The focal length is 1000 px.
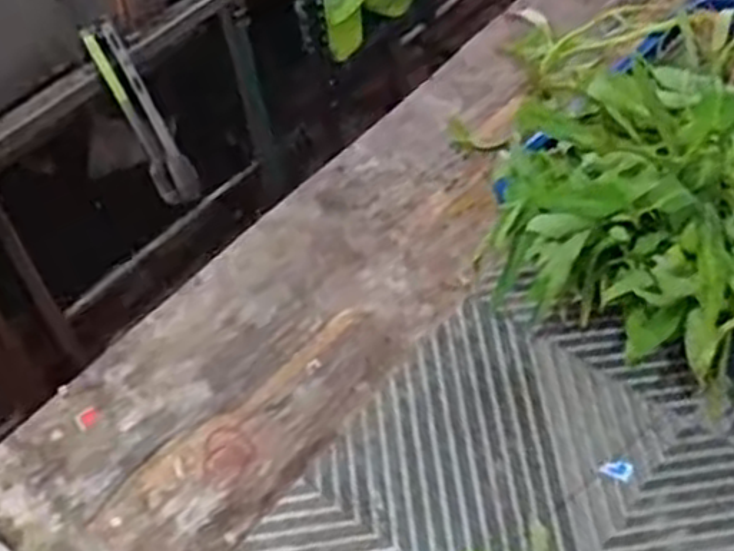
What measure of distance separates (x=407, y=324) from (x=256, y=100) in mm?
1118

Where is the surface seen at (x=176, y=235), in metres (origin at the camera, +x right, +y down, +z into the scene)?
(-0.370, -0.079, 2.027)

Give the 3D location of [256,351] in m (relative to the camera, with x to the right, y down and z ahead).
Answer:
(-0.084, 0.059, 0.795)

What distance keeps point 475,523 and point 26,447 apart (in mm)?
333

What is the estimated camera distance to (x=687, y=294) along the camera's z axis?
1.993 feet

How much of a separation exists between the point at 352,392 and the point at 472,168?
0.246 m

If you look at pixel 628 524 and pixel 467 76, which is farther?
pixel 467 76

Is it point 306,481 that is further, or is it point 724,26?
point 724,26

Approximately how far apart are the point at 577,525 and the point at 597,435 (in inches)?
2.79

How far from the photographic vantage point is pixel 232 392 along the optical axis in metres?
0.769

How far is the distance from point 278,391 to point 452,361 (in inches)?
5.23

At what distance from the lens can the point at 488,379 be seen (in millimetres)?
746

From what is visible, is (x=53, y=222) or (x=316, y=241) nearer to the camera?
(x=316, y=241)

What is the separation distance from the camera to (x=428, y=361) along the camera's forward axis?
759mm

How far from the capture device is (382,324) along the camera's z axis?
795 mm

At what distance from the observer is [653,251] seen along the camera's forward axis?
25.14 inches

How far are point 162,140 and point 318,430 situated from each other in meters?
0.846

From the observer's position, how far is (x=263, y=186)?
196.7 centimetres

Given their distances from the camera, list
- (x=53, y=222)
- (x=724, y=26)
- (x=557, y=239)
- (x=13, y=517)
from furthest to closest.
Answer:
1. (x=53, y=222)
2. (x=724, y=26)
3. (x=13, y=517)
4. (x=557, y=239)

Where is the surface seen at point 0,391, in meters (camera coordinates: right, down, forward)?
(-0.556, 0.177, 1.607)

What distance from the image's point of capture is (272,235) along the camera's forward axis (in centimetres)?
86.5

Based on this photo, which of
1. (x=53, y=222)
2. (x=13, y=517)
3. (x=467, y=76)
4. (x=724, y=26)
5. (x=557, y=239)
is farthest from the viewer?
(x=53, y=222)

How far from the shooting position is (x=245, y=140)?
1930 mm
